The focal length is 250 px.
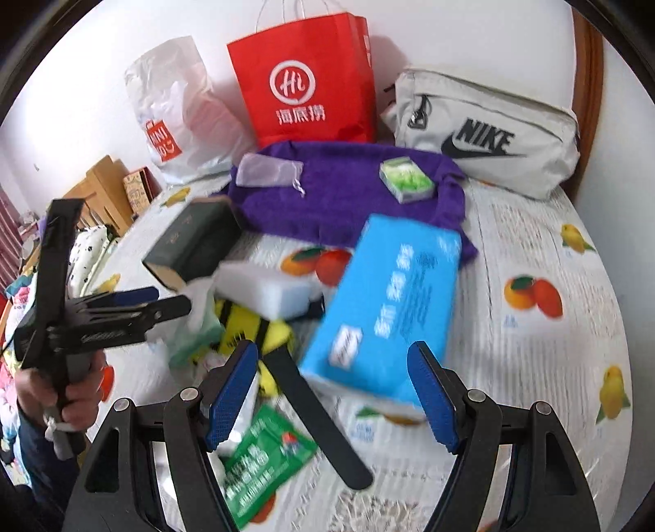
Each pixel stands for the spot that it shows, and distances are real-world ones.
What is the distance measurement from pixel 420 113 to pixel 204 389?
43.6 cm

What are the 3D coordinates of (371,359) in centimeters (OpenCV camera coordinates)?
(2.3, 5.0, 14.7)

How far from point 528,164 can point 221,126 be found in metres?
0.55

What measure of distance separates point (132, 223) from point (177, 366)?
920mm

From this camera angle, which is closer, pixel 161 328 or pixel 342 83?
pixel 161 328

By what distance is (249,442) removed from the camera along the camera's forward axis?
166mm

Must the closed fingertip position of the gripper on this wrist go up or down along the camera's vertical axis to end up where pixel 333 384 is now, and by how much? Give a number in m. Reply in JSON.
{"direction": "down", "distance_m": 0.029}

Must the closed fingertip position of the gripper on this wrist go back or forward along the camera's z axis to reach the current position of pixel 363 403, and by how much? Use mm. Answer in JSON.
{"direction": "forward", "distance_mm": 38}

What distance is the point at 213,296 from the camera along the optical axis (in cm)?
22.1

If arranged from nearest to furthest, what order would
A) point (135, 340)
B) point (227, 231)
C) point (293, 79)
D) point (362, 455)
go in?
point (135, 340), point (362, 455), point (227, 231), point (293, 79)

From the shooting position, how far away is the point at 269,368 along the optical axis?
18.4 cm

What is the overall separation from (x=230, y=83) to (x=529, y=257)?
0.68 m

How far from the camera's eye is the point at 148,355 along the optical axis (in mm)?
229

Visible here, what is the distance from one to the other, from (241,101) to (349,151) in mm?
324

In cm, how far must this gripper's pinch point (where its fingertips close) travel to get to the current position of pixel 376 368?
3.4

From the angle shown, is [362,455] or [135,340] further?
[362,455]

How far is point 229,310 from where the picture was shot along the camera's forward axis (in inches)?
8.80

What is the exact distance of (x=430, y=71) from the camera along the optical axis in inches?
10.99

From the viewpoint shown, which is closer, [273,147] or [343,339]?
[343,339]

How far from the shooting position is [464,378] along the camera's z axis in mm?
178

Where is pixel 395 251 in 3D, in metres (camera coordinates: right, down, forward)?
(0.049, -0.021, 0.195)

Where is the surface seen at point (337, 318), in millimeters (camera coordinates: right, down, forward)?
(3, 28, 170)

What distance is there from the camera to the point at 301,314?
9.48 inches

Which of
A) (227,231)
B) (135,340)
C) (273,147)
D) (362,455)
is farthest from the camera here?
(273,147)

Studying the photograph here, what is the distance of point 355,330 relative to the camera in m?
0.16

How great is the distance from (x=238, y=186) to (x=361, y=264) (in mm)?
277

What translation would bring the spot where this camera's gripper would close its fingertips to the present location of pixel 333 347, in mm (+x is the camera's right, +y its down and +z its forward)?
(-1, 8, 27)
